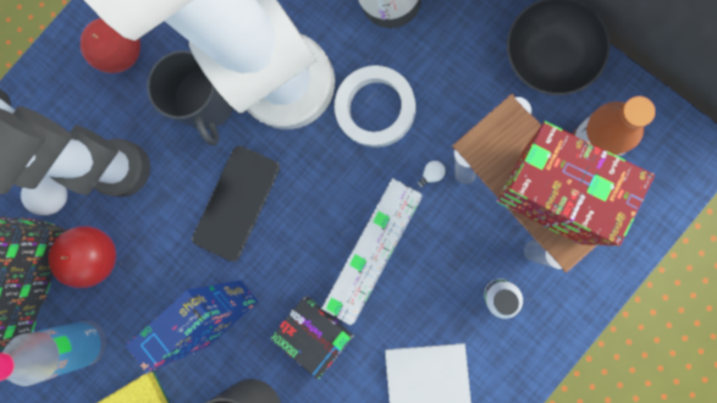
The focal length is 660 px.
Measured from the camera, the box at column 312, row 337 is 0.88 meters away.
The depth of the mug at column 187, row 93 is 0.95 meters.
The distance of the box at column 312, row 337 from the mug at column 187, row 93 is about 0.39 meters.
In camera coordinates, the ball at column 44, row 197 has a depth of 0.92 meters.
